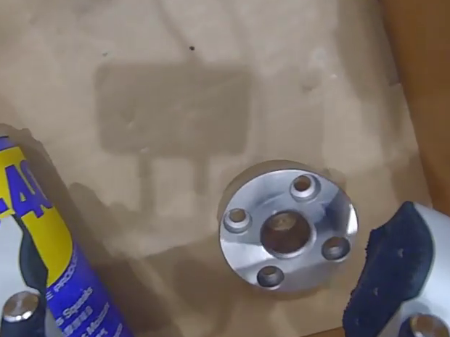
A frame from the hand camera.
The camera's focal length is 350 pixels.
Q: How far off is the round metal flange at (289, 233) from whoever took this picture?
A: I'd estimate 5.9 in.
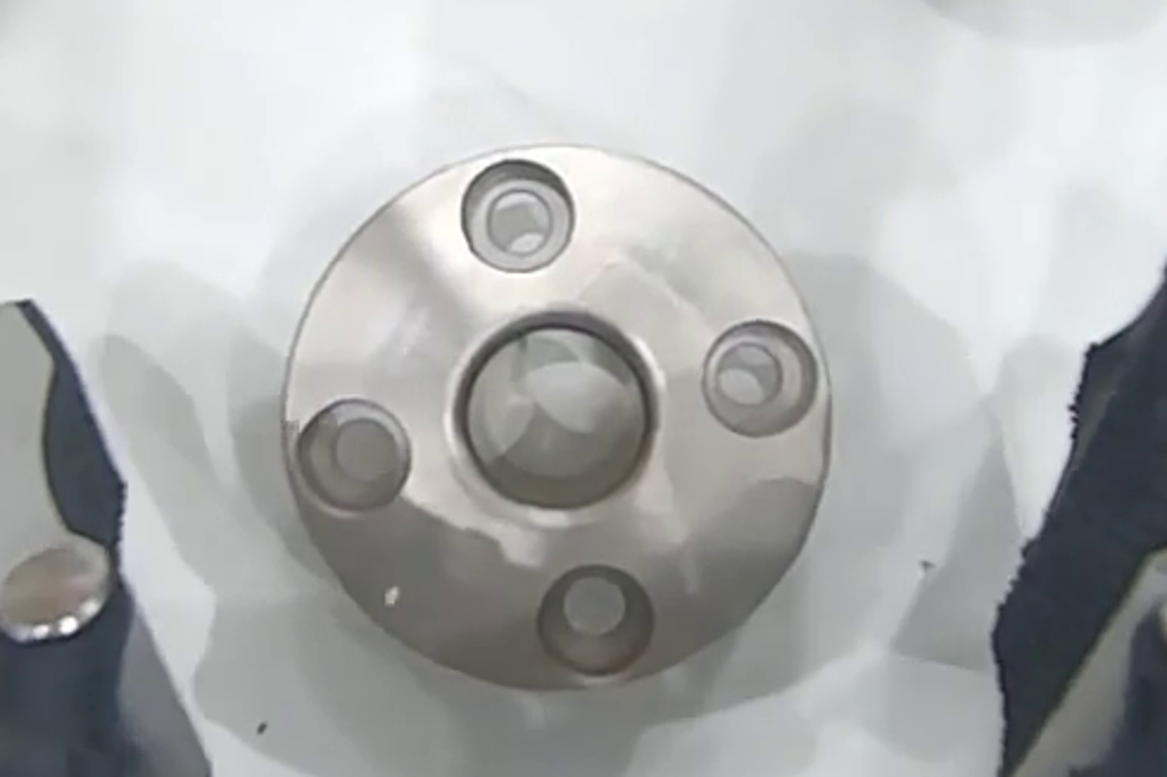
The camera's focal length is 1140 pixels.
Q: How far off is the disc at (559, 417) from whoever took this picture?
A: I'd estimate 4.8 in.
